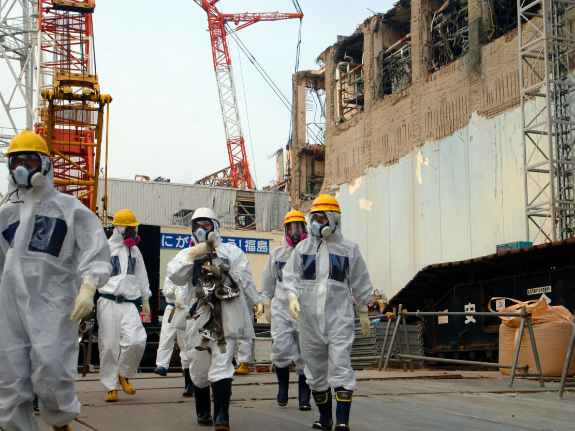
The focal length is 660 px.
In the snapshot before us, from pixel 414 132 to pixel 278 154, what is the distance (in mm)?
26086

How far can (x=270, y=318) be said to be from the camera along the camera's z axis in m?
7.85

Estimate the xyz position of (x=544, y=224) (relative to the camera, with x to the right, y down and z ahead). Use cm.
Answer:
(861, 31, 2209)

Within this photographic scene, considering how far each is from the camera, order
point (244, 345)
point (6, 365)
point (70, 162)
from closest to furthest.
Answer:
1. point (6, 365)
2. point (244, 345)
3. point (70, 162)

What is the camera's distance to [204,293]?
18.2 ft

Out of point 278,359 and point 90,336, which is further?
point 90,336

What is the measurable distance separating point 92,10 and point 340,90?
1443cm

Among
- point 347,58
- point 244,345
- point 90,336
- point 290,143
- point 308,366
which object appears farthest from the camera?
point 290,143

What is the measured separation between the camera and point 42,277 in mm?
4439

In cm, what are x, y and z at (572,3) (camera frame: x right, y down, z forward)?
(940, -699, 2175)

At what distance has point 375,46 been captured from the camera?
35.7 meters

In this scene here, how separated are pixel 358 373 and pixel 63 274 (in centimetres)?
730

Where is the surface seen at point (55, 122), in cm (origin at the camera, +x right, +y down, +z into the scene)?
(-726, -291, 2054)

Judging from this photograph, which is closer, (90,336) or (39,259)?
(39,259)

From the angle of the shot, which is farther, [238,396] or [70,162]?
[70,162]

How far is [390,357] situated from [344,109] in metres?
29.9

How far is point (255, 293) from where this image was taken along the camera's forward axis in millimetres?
6347

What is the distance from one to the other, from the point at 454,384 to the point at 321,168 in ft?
119

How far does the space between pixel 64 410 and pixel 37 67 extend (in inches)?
1183

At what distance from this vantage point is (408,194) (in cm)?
3077

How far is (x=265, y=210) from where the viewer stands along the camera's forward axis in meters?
40.5

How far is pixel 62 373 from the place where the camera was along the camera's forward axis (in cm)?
425

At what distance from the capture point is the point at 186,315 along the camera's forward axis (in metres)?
6.15
